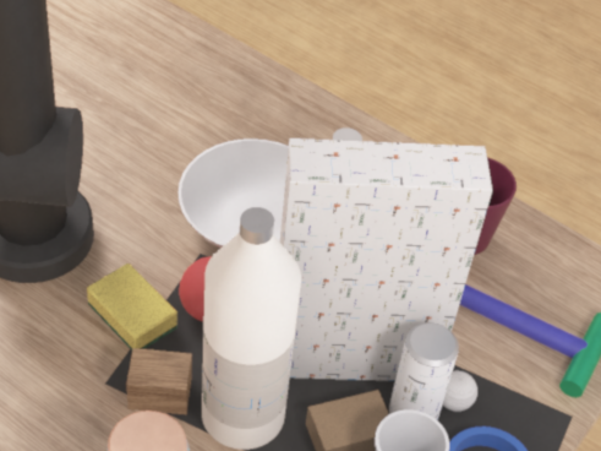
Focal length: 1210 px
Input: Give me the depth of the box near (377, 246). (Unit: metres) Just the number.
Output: 1.15
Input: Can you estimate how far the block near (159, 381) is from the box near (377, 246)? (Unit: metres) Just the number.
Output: 0.28
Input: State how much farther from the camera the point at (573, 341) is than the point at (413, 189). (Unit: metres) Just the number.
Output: 0.26
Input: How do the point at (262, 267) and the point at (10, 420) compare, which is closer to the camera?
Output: point at (262, 267)
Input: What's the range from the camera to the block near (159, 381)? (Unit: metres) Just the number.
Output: 1.24
